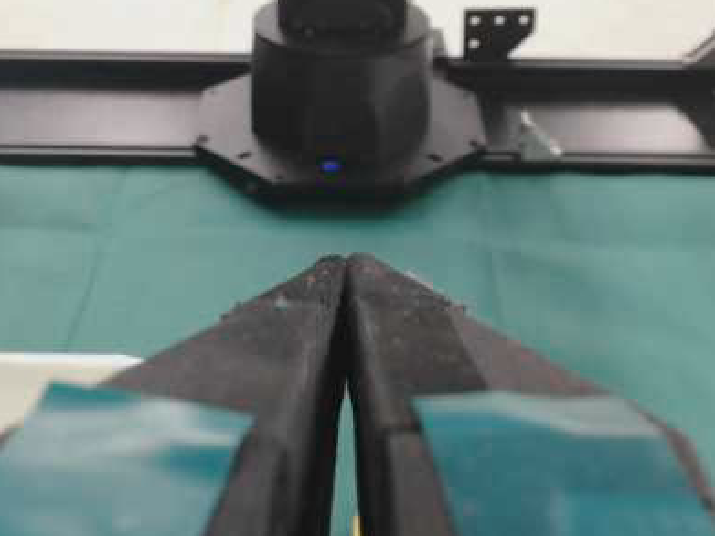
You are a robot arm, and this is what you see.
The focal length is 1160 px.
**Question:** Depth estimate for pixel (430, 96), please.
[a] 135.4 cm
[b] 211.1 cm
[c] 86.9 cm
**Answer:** [c]

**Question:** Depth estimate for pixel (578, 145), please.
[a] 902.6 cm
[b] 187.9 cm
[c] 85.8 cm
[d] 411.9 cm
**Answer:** [c]

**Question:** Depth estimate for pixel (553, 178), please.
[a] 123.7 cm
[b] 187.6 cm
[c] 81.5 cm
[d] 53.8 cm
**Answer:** [c]

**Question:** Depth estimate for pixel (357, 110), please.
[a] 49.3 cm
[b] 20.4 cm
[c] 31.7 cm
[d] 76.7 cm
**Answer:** [d]

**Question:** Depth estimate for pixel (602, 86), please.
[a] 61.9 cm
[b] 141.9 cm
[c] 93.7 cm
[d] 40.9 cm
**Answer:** [c]

